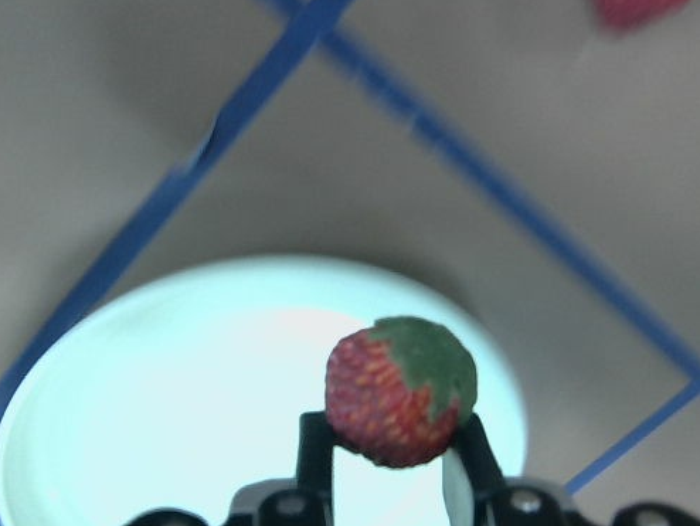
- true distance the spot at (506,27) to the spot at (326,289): 100 millimetres.
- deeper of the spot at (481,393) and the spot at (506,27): The spot at (481,393).
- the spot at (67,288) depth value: 220 millimetres.
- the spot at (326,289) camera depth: 221 millimetres.
